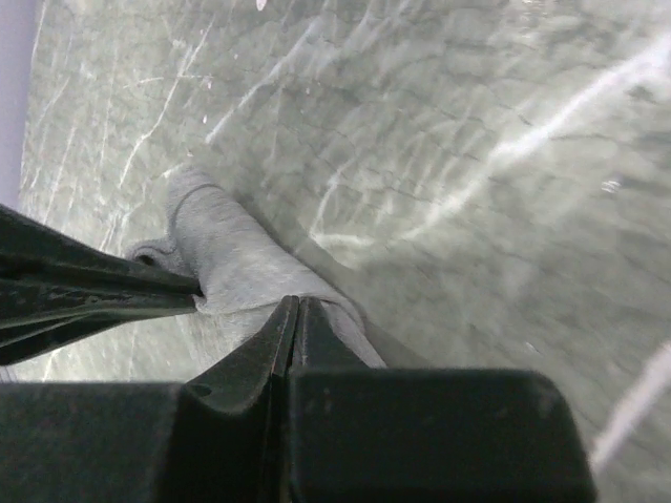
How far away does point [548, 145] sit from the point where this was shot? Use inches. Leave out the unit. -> 4.5
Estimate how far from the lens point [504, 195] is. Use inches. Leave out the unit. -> 4.8
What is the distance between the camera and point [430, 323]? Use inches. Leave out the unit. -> 5.5
